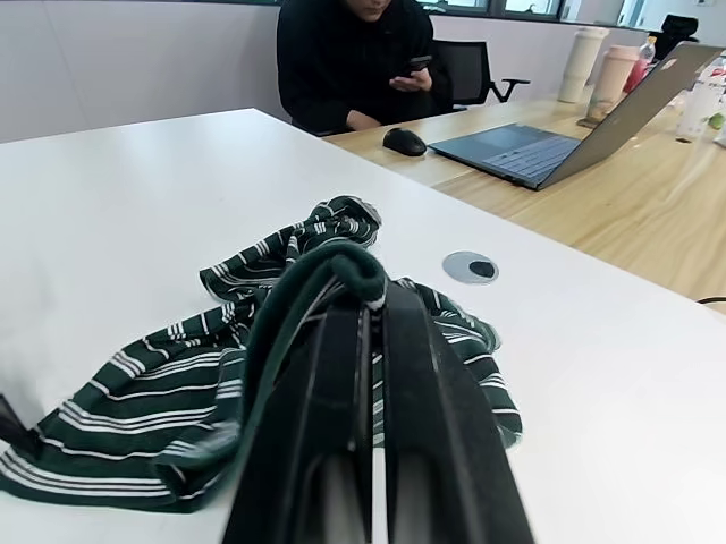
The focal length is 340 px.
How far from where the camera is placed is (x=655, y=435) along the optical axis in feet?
0.741

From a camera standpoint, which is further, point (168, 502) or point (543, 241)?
point (543, 241)

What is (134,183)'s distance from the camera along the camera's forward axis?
1.676ft

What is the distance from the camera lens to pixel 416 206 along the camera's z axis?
19.07 inches

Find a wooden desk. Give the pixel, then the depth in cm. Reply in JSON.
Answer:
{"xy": [636, 215], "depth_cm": 49.9}

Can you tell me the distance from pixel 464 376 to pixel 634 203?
0.630m

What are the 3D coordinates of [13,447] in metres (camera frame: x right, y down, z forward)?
(-0.206, 0.092, 0.195)

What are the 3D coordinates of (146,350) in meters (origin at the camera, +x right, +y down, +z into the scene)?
(-0.157, 0.045, 0.247)

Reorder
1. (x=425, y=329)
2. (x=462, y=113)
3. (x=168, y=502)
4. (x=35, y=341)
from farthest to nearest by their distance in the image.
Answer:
1. (x=462, y=113)
2. (x=35, y=341)
3. (x=168, y=502)
4. (x=425, y=329)

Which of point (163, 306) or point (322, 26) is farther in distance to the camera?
point (322, 26)

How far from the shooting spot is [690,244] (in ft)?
1.446

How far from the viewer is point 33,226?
40.8cm

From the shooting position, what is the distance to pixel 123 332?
0.918 ft

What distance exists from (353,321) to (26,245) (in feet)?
1.594

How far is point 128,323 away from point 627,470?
375 mm

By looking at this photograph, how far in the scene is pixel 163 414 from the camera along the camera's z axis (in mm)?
219

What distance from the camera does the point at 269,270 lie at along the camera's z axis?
12.53 inches

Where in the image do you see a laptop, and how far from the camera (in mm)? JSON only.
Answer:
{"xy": [533, 146], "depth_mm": 733}

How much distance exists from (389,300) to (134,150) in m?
0.730
